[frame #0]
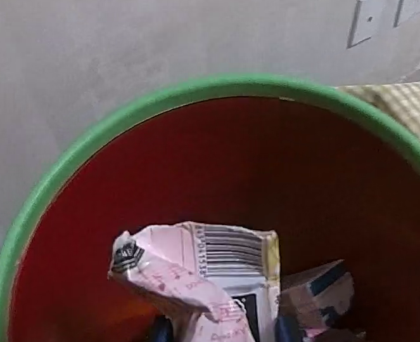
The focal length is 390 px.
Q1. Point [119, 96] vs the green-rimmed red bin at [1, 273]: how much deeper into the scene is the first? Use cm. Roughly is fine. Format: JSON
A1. {"value_cm": 18}

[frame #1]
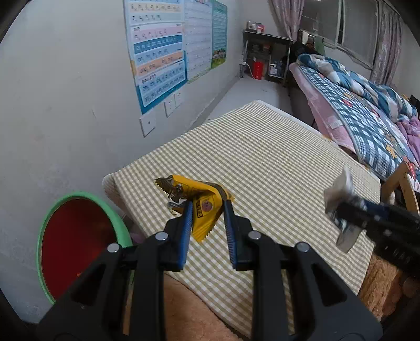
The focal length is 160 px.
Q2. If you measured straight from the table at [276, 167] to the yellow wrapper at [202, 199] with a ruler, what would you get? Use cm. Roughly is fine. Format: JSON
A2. {"value_cm": 25}

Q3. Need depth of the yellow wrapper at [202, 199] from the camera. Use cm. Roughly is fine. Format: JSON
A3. {"value_cm": 11}

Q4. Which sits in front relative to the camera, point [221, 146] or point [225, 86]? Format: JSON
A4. {"value": "point [221, 146]"}

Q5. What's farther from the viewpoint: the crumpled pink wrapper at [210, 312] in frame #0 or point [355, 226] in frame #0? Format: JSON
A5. {"value": "point [355, 226] in frame #0"}

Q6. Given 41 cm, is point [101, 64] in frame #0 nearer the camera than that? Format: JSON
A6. {"value": true}

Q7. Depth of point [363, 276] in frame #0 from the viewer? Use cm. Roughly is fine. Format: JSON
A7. {"value_cm": 25}

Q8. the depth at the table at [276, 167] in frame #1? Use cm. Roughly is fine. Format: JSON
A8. {"value_cm": 32}

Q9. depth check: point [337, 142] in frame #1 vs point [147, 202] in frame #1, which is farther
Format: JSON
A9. {"value": "point [337, 142] in frame #1"}

